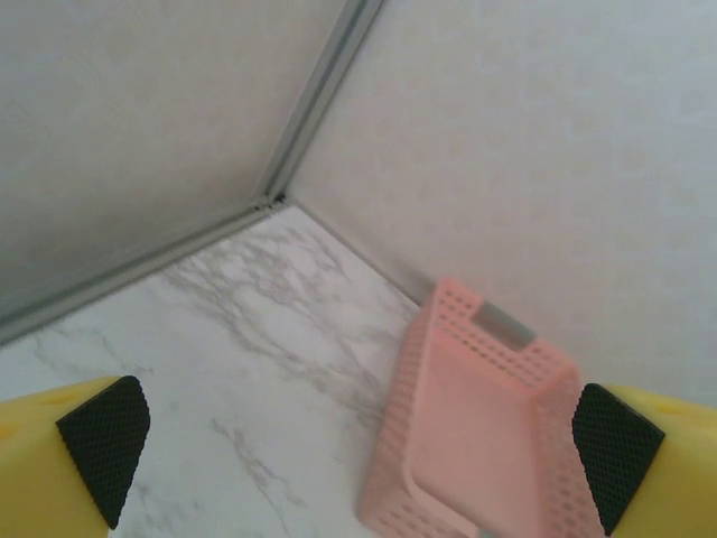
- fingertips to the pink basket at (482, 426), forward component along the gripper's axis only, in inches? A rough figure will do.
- Roughly 11in ahead of the tips.
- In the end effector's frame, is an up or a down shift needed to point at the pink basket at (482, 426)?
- Go down.
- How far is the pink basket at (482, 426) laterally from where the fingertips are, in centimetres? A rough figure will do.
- 14cm to the right.
